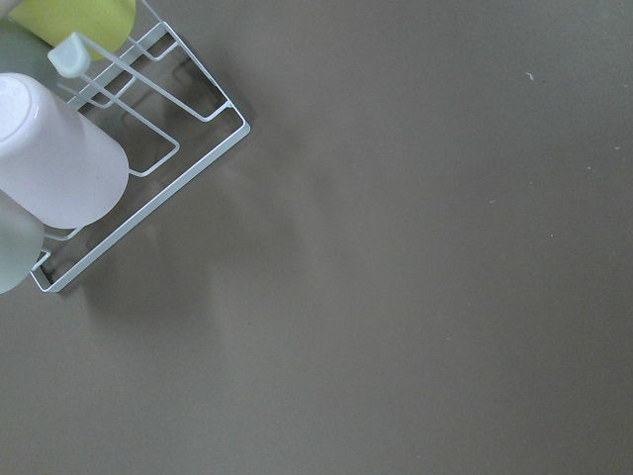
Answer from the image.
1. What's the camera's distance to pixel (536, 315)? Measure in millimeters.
338
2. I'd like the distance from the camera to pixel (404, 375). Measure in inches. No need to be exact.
14
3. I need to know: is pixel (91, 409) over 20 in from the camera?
no
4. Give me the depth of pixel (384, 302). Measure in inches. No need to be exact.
14
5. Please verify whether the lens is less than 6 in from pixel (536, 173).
no
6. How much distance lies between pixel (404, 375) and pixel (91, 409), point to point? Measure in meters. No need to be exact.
0.26
